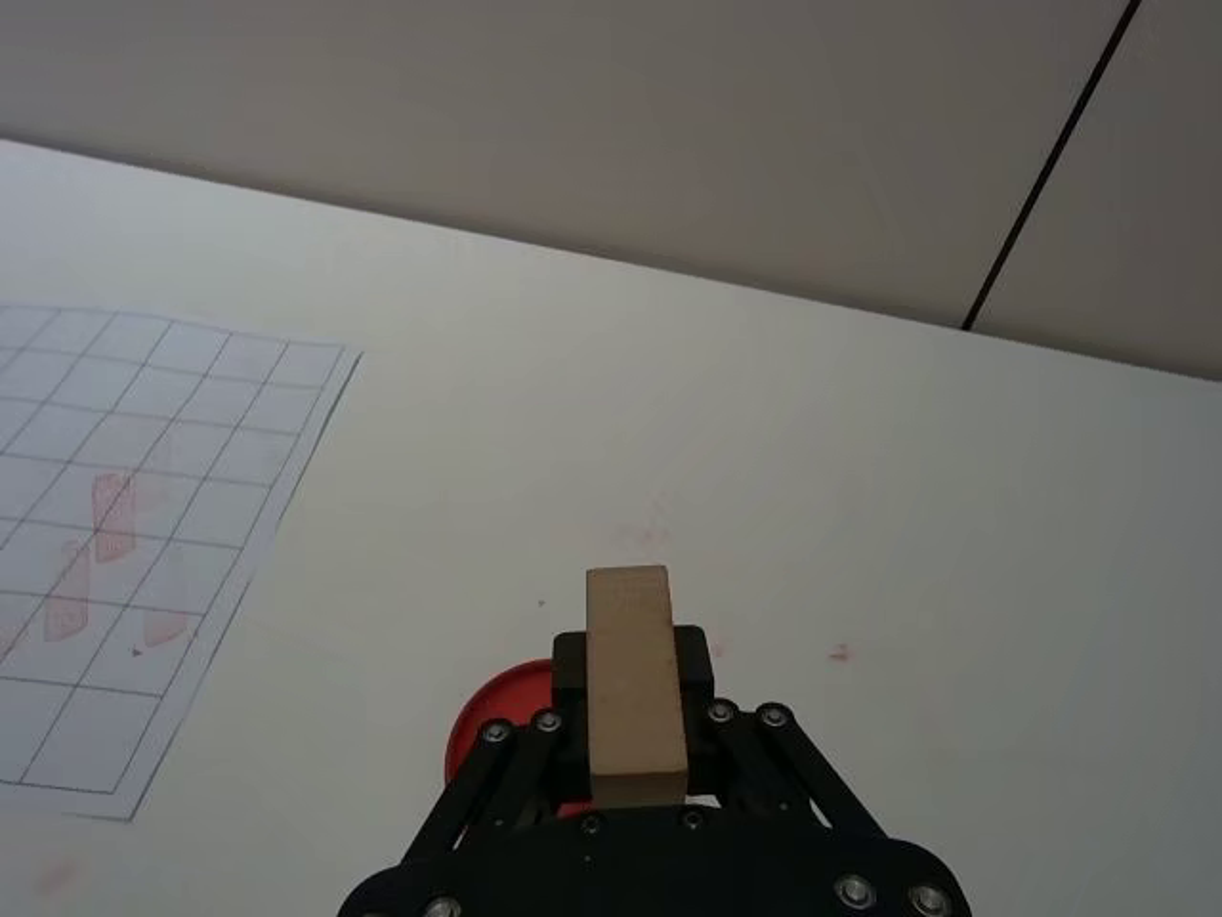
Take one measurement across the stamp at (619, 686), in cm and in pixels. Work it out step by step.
Physical span ≈ 1.8 cm
Endpoints: (587, 688), (678, 684)
Apparent span = √((678 - 587)² + (688 - 684)²) = 91 px
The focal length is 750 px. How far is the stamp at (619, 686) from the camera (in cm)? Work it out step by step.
Distance from the camera = focal length · physical span / apparent span = 750 · 1.8 / 91 = 14.8 cm
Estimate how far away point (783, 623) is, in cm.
27.0
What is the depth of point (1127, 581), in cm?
29.8
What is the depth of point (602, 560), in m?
0.283
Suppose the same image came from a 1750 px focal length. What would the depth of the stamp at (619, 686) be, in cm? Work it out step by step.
Distance from the camera = focal length · physical span / apparent span = 1750 · 1.8 / 91 = 34.6 cm
